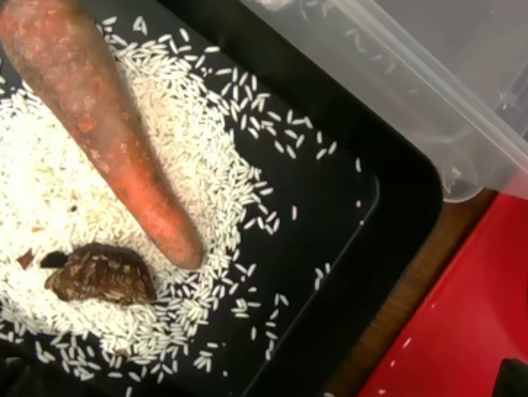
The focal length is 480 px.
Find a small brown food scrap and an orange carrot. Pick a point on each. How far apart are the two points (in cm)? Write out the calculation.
Small brown food scrap: pixel (105, 273), depth ≈ 19.7 cm
Orange carrot: pixel (56, 48), depth ≈ 16.5 cm
Gap in the image plane ≈ 8.3 cm
Depth gap = 19.7 − 16.5 = 3.2 cm
Total distance = √(gap in the image plane² + depth gap²) = √(8.3² + 3.2²) = 8.9 cm
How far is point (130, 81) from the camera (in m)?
0.204
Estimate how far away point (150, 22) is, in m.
0.202
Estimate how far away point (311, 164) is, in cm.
23.2
